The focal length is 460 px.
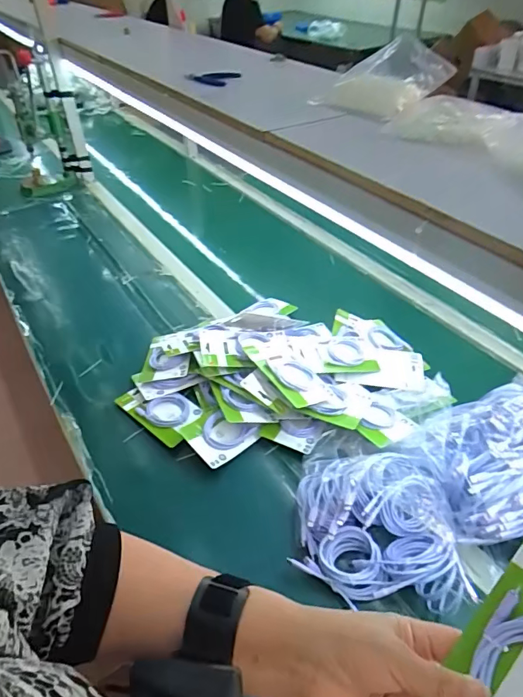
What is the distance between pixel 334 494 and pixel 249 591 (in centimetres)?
40.9

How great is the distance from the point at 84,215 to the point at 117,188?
2.867 feet

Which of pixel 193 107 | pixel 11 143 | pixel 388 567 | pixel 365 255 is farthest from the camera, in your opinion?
pixel 11 143

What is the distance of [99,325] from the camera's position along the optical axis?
46.76 inches

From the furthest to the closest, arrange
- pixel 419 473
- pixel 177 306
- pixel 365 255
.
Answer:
1. pixel 365 255
2. pixel 177 306
3. pixel 419 473

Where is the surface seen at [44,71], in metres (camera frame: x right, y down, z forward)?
(-0.828, -1.055, 1.737)

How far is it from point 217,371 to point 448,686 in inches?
26.61

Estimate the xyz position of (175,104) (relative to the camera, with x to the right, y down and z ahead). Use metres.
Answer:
(-0.190, -0.541, 1.012)

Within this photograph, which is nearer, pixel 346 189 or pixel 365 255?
pixel 346 189

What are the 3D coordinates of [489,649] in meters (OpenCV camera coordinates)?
(0.147, 0.194, 0.293)

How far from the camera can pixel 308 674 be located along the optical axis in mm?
293

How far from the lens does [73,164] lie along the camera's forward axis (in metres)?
1.771

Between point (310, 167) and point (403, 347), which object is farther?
point (403, 347)

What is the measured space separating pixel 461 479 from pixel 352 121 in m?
0.634

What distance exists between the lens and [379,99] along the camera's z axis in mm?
848

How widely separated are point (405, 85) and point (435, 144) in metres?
0.207

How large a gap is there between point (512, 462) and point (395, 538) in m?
0.213

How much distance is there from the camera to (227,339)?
0.946 m

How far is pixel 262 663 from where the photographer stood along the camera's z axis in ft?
0.988

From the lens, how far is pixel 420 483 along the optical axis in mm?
707

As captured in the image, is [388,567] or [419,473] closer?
[388,567]

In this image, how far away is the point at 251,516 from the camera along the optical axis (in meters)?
0.771

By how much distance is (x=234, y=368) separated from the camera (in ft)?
2.968
